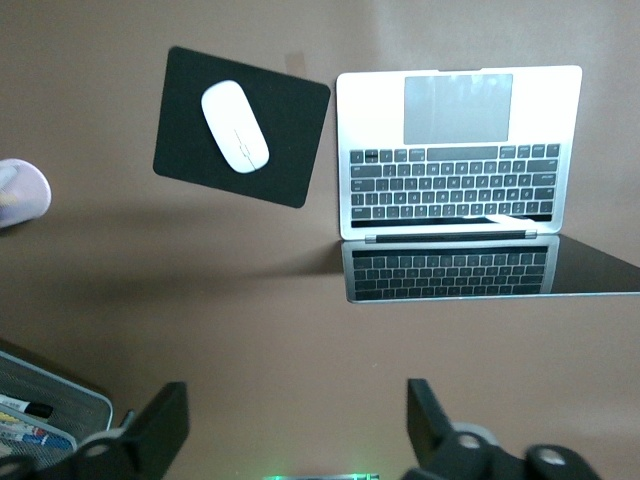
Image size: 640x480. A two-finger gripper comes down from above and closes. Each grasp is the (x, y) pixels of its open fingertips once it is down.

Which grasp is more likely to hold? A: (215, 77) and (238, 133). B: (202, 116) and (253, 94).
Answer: B

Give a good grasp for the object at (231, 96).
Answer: [[210, 140], [264, 116]]

